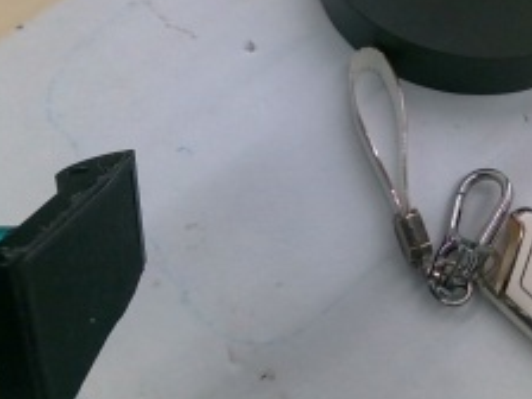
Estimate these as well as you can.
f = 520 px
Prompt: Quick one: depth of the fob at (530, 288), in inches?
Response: Roughly 7.0 in.

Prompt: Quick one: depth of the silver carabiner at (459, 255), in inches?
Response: Roughly 7.5 in.

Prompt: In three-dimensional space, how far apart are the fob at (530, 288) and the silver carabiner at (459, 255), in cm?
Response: Somewhere around 2.6 cm.

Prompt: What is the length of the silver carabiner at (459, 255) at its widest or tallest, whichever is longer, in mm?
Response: That's around 56 mm.

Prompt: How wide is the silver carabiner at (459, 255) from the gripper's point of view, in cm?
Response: Close to 1.7 cm.

